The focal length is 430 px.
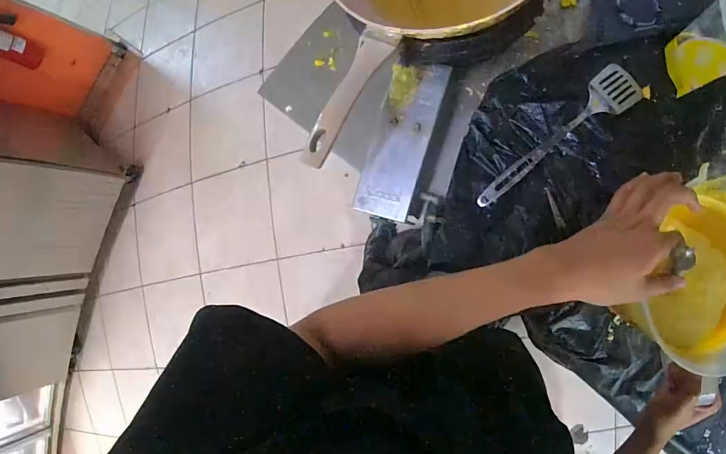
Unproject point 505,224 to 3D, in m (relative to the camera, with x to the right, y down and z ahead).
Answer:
(0.215, -0.007, 0.618)

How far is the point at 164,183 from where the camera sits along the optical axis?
175.1cm

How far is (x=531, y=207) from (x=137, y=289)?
1.780 m

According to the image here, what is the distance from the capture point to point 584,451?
1.226m

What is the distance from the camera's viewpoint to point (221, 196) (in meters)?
1.690

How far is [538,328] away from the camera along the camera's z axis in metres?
0.584

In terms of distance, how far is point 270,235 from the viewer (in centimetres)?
162.6

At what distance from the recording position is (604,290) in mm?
316

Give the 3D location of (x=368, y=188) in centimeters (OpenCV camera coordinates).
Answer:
(0.7, -5.6, 61.8)

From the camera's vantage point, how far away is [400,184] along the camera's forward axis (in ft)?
1.978

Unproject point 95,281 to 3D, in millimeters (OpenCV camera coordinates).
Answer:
(-1324, 205, 1776)

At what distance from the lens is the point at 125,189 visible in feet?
5.910

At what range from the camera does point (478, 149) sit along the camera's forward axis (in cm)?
62.6
